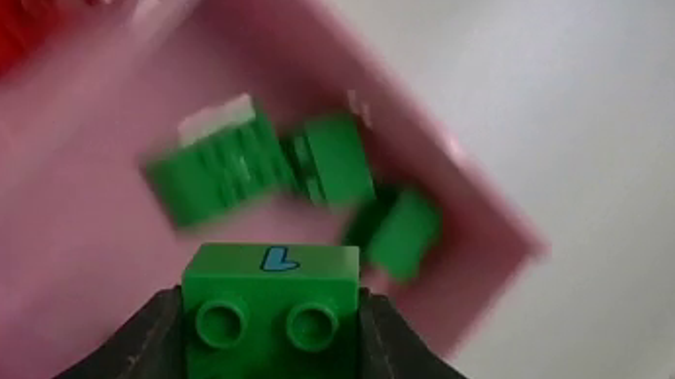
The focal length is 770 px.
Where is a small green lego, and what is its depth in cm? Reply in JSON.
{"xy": [395, 229], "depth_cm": 28.7}
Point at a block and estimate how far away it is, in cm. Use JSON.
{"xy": [270, 307], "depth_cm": 13.4}
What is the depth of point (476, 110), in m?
0.325
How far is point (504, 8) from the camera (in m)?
0.321
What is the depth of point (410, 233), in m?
0.289
